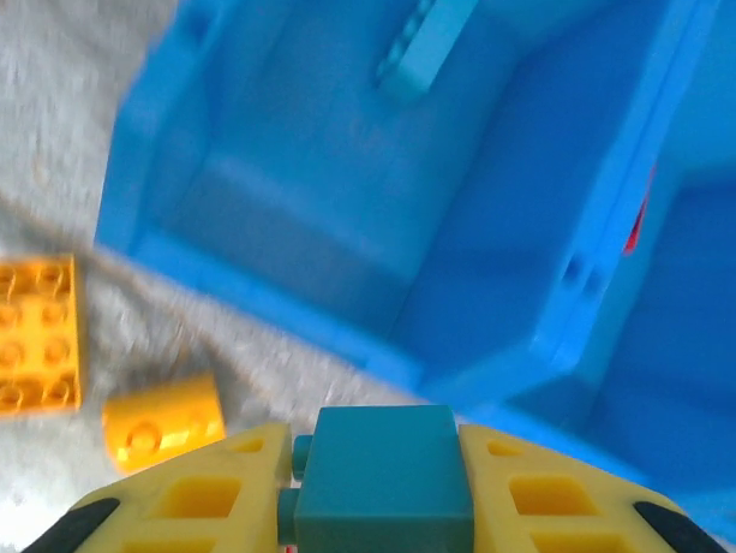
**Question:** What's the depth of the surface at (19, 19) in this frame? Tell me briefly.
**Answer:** About 20.4 cm from the camera.

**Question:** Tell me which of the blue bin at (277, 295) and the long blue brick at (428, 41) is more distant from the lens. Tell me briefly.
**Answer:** The long blue brick.

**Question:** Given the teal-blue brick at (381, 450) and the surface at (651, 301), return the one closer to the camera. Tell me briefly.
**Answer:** Should be the teal-blue brick at (381, 450).

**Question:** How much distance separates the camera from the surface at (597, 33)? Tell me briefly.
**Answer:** Close to 22.5 cm.

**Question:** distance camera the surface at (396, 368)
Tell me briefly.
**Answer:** Close to 20.2 cm.

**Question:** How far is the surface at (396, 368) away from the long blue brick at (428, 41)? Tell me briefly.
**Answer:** Close to 15.7 cm.

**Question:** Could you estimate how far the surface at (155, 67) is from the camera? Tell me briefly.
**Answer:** The surface at (155, 67) sits about 12.0 cm away.

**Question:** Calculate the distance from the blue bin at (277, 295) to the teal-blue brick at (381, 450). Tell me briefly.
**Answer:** That's roughly 11.7 cm.

